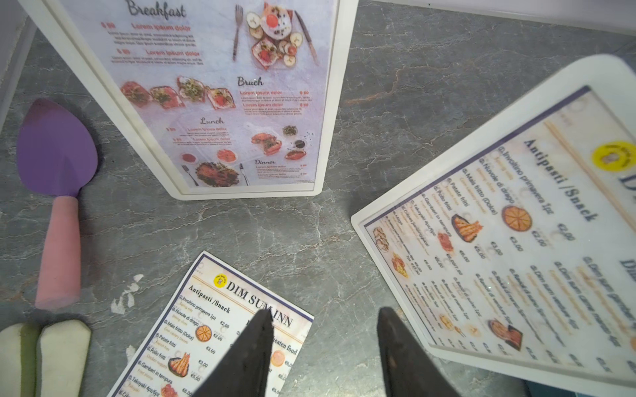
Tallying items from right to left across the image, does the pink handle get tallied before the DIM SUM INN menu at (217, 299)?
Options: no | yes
no

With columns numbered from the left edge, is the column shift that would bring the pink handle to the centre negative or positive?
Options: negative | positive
positive

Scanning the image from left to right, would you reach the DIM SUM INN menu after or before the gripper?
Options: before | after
before

